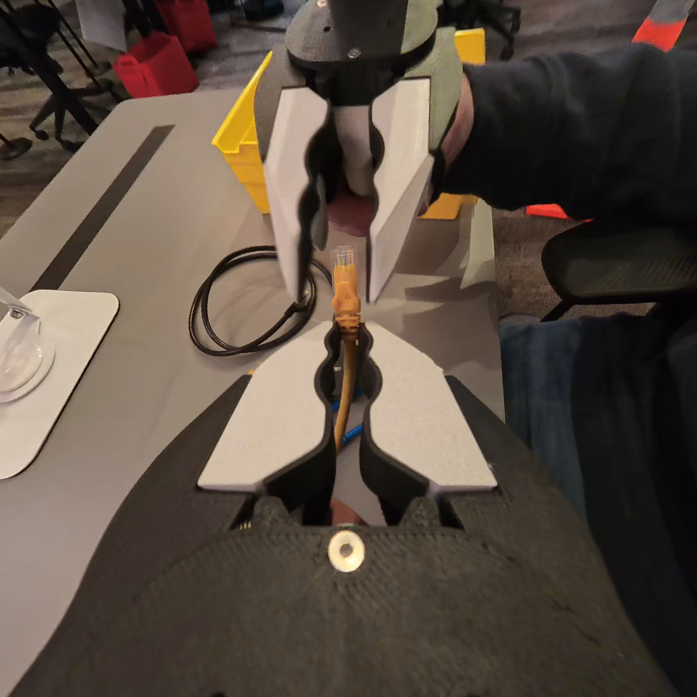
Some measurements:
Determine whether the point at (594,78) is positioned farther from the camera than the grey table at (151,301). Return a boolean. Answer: false
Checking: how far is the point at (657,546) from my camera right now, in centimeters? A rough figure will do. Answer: 19 centimeters
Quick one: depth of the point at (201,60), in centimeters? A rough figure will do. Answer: 246 centimeters
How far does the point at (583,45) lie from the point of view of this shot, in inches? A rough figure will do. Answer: 70 inches
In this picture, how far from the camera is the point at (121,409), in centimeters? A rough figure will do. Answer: 31 centimeters
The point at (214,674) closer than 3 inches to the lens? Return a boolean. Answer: true
